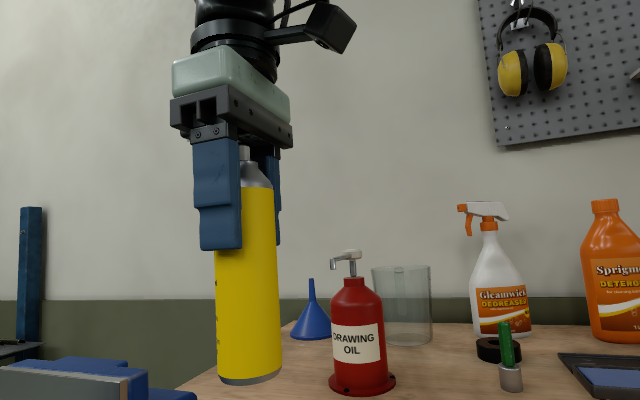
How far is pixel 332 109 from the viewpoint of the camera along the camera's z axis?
0.965m

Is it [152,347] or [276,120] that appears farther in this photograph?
[152,347]

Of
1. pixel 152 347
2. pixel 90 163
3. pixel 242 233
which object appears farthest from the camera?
pixel 90 163

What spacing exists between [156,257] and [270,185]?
104.7cm

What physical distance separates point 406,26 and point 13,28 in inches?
70.47

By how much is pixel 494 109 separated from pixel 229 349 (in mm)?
800

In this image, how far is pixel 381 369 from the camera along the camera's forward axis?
47.8 centimetres

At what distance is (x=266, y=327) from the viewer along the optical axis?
23.2 centimetres

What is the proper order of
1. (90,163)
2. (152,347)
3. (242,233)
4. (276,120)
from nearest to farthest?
(242,233) → (276,120) → (152,347) → (90,163)

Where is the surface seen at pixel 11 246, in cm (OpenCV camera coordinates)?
(-129.3, 19.5, 142.4)

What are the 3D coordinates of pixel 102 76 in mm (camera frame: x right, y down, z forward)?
(-843, -479, 1317)

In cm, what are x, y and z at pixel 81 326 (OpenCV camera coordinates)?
(-85.8, 45.5, 122.3)

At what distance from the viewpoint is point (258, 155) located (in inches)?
11.36

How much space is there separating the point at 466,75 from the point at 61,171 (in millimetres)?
1497

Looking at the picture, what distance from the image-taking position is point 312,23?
223mm

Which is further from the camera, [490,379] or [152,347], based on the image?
[152,347]

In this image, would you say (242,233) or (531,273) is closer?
(242,233)

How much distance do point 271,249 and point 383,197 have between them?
26.74 inches

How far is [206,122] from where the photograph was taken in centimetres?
22.8

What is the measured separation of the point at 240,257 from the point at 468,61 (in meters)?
0.841

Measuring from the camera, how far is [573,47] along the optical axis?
0.749m

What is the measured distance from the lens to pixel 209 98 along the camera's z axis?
22.0 cm

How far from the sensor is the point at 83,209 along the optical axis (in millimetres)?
1290
